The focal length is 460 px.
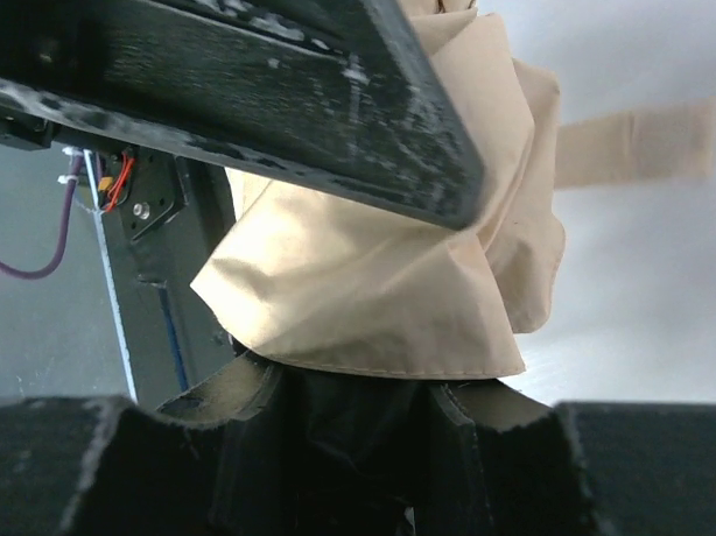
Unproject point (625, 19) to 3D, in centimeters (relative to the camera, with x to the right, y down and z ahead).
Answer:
(12.7, -11.8, 21.2)

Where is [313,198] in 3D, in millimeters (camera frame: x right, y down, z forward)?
(-10, -15, 95)

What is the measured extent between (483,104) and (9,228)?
1.994 feet

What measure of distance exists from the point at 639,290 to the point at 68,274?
1.601ft

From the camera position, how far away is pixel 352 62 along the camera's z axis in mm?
81

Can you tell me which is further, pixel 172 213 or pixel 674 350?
pixel 172 213

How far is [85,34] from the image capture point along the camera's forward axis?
7.3 centimetres

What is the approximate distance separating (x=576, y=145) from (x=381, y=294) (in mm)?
178

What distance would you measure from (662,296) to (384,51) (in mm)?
184

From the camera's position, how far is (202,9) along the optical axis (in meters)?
0.07

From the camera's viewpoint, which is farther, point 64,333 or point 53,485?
point 64,333

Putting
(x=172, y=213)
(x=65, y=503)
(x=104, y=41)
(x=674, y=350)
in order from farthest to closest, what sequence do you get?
(x=172, y=213) → (x=674, y=350) → (x=104, y=41) → (x=65, y=503)

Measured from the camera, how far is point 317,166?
8.5 cm

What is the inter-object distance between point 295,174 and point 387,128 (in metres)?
0.02

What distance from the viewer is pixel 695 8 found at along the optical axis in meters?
0.20

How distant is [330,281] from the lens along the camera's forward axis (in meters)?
0.09

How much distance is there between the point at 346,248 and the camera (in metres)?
0.09

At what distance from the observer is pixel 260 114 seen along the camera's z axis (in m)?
0.08

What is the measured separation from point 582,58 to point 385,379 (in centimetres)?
21.1

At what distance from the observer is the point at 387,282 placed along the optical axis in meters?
0.09

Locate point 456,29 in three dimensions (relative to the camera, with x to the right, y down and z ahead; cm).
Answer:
(2.6, -6.4, 12.0)

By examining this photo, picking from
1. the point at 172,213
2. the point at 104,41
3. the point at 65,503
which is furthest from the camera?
the point at 172,213

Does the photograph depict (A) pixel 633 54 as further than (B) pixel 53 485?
Yes
